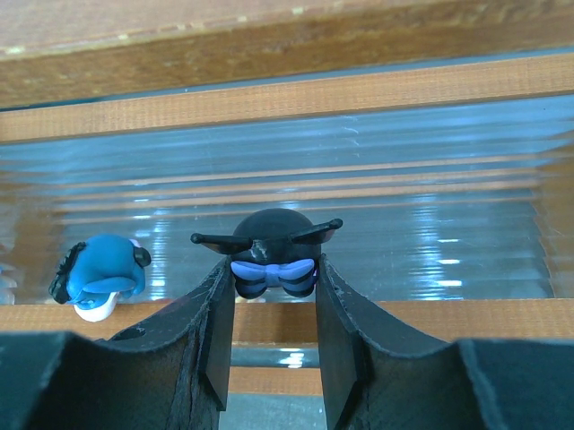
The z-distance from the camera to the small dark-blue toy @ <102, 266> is 15.9 centimeters.
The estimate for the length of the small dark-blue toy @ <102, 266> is 4.7 centimeters.
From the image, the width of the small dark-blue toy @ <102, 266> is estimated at 3.0 centimeters.
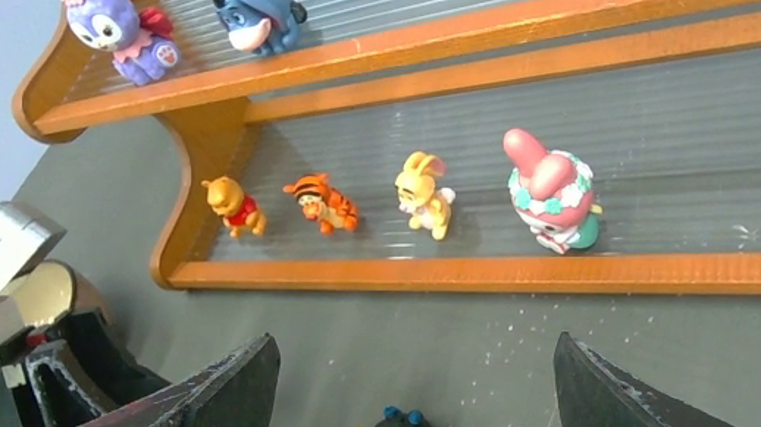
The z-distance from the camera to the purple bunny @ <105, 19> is 29.8 centimeters.
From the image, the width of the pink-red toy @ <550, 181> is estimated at 4.1 centimeters.
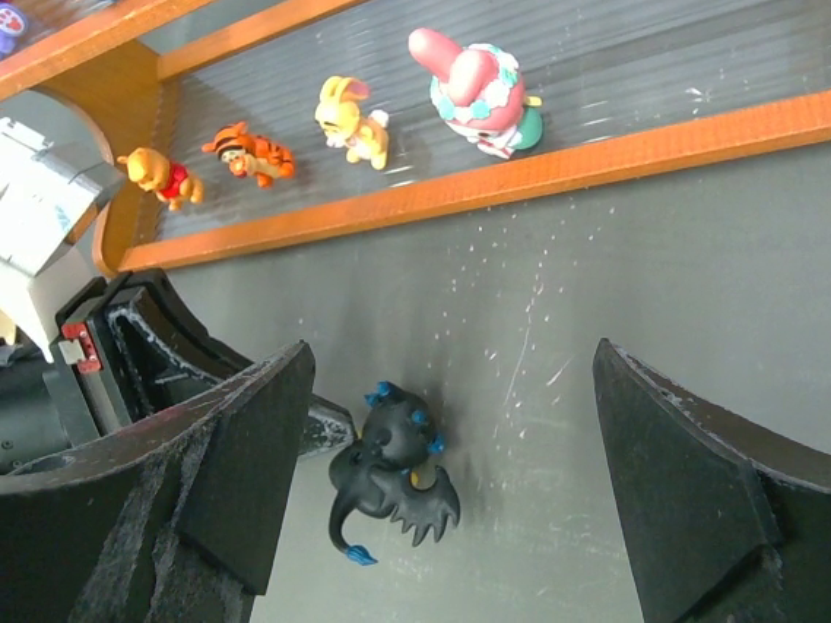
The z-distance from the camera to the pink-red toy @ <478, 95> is 25.0 centimeters.
